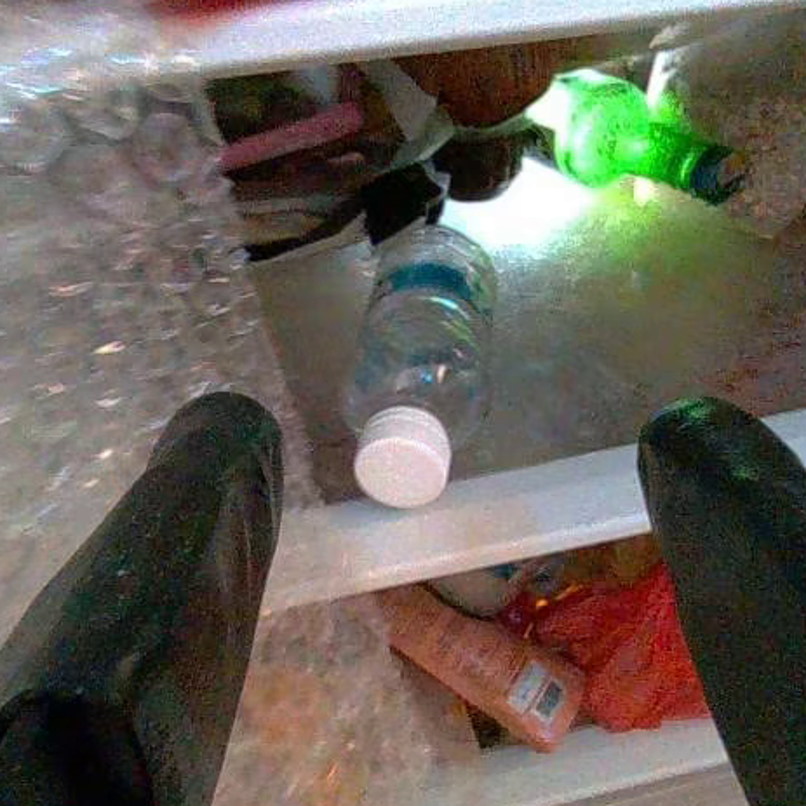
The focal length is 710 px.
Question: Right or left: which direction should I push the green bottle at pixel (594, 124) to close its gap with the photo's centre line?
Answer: left

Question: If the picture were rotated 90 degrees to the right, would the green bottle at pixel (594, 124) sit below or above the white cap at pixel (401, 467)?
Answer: below

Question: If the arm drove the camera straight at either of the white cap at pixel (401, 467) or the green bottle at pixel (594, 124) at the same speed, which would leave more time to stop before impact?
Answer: the green bottle

